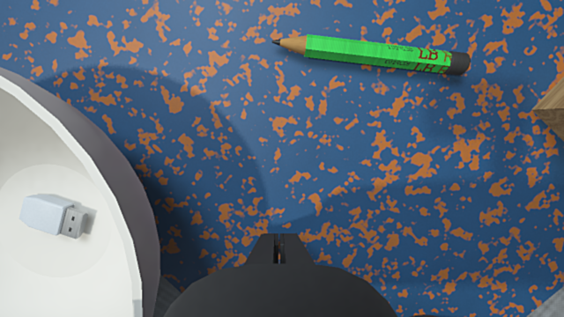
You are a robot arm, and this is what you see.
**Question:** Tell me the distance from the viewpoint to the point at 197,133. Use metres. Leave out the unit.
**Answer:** 0.148

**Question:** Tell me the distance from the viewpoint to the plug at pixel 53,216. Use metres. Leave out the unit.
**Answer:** 0.142

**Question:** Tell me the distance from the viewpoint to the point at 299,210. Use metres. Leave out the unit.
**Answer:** 0.153

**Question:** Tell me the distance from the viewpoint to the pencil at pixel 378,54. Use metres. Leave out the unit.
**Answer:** 0.133

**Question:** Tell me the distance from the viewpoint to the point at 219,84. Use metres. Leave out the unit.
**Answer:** 0.145

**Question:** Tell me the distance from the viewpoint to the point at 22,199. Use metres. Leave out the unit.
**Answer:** 0.149

